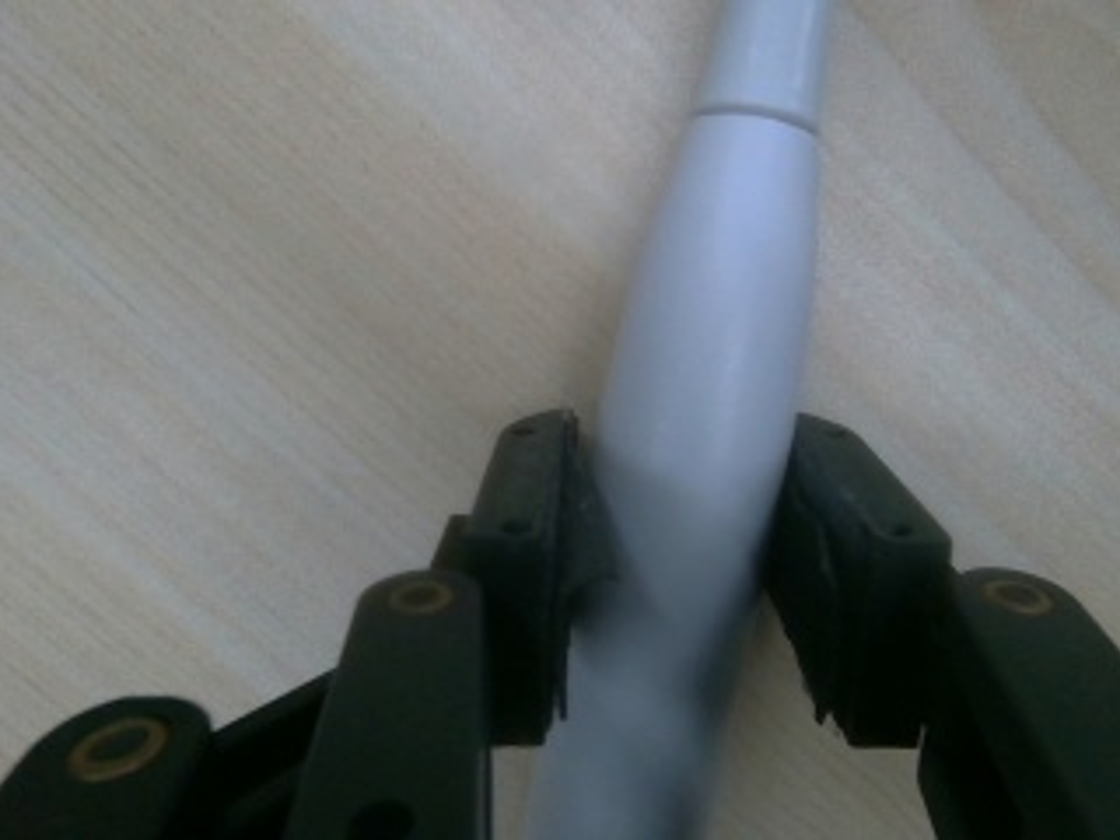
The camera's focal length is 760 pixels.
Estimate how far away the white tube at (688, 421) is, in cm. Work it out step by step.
True size ≈ 2.1 cm
Edges: (602, 405), (788, 440)
Size in the image = √((788 − 602)² + (440 − 405)²) = 189 px
Distance from the camera = focal length × true size / size in the image = 760 × 2.1 / 189 = 8.4 cm
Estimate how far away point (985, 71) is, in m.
0.11
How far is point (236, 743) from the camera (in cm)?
6.1
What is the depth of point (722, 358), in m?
0.08
